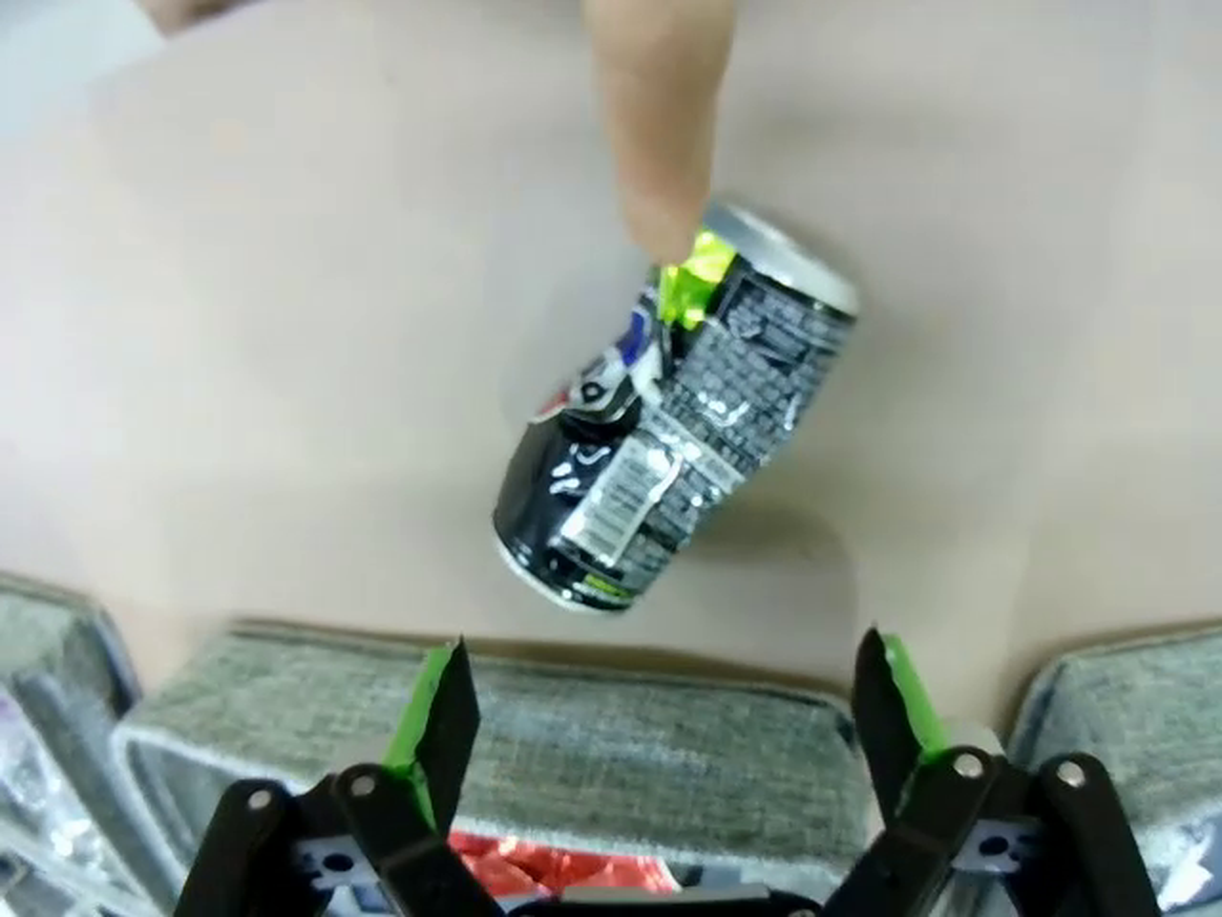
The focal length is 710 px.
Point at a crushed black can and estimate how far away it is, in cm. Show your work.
Location: (667, 411)
Edge pixels: (533, 585), (802, 250)
Span in pixels = √((802 - 533)² + (585 - 250)²) = 430 px
Real span ≈ 11.0 cm
Depth = focal length · real span / span in pixels = 710 · 11.0 / 430 = 18.2 cm
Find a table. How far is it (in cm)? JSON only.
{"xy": [287, 342], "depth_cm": 23.4}
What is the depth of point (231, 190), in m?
0.220
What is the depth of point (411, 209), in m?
0.210
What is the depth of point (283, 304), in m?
0.230
